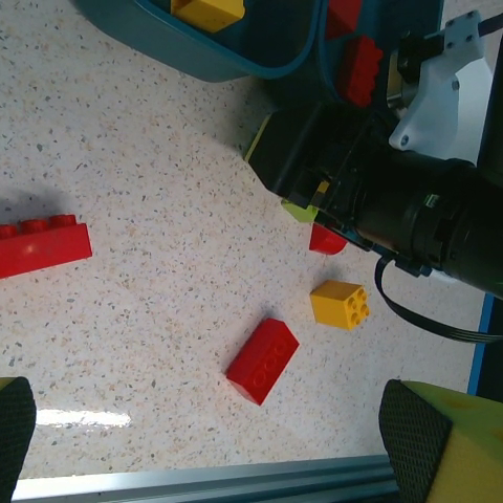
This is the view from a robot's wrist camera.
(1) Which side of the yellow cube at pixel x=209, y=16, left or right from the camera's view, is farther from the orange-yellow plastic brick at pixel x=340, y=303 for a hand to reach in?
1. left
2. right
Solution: 1
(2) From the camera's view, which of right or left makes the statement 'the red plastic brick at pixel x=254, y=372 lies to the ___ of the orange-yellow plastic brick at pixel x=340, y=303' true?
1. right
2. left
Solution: 2
